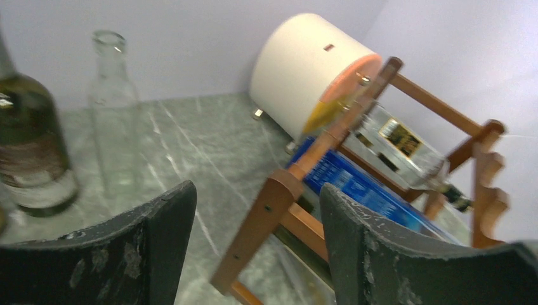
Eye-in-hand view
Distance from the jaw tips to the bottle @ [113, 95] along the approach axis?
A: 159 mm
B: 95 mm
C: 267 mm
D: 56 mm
A
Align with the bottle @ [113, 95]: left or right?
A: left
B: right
A
